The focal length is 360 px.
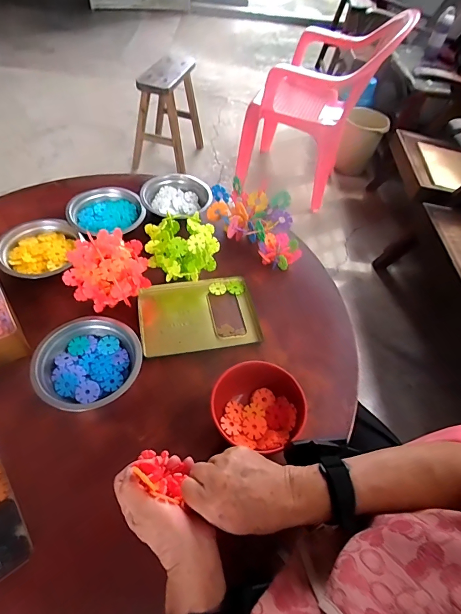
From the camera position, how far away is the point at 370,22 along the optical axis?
6.349 ft

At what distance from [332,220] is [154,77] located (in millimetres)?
889

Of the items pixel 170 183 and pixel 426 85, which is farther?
pixel 426 85

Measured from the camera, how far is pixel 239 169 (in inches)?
59.65

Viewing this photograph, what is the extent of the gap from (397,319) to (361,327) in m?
0.132

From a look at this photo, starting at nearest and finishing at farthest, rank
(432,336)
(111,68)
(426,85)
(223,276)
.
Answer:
(223,276) → (432,336) → (426,85) → (111,68)

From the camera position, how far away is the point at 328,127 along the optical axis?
1377 millimetres

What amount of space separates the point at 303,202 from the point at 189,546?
4.792 feet

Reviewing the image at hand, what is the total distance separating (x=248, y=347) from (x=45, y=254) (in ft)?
1.263

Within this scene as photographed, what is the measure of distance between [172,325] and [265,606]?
390 millimetres

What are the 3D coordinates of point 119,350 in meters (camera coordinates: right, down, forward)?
(-0.168, 0.065, 0.547)

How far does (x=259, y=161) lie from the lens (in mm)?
1720

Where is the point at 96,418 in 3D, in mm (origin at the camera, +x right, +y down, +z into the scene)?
(-181, 151, 490)

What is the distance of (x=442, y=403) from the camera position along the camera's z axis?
1.047 meters

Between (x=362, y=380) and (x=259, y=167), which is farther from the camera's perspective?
(x=259, y=167)

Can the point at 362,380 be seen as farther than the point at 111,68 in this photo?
No

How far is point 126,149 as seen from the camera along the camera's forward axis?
1.744 m

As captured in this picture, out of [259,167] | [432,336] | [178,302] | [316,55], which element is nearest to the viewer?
[178,302]

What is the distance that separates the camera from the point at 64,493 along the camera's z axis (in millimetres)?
436

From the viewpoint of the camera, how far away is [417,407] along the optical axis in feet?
3.417

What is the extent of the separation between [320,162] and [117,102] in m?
1.080

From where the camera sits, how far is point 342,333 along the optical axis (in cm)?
62.8

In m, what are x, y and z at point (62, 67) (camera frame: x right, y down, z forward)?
(-0.940, -1.341, 2.025)
